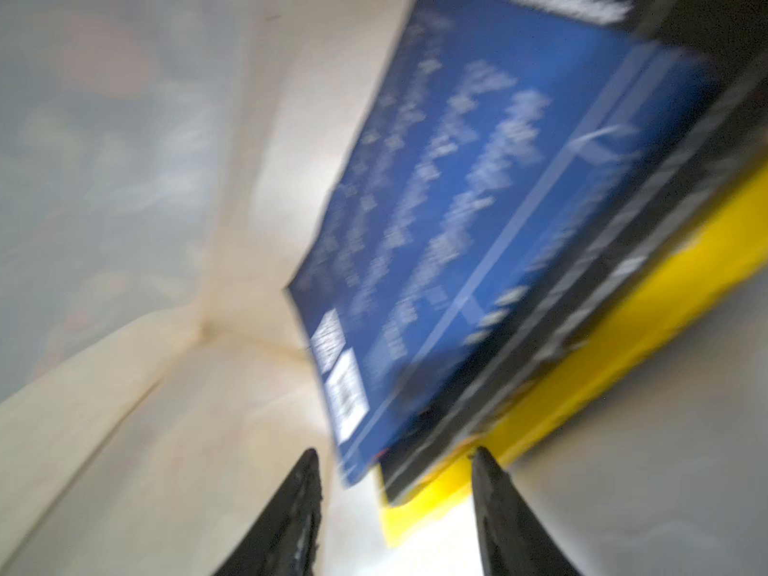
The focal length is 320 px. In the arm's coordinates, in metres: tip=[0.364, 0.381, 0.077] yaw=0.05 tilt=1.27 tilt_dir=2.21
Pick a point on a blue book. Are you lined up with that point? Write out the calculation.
Blue book: pixel (526, 104)
Where the gripper would land, going straight down: (427, 465)
Error right in the picture ≈ 0.062 m
Error up in the picture ≈ 0.077 m
Picture right, in the arm's axes = (cos(yaw), sin(yaw)) = (cos(0.05), sin(0.05)) = (0.999, 0.050)
Picture up, in the arm's axes = (-sin(yaw), cos(yaw)) = (-0.050, 0.999)
Move = error right · picture right + error up · picture up = 0.062 · (0.999, 0.050) + 0.077 · (-0.050, 0.999) = (0.058, 0.080) m
Goal = tip + move = (0.364, 0.381) + (0.058, 0.080) = (0.422, 0.461) m
Distance to move = √(0.058² + 0.080²) = 0.099 m
Lined up (within 0.02 m)? 0.099 ≥ 0.02, so no
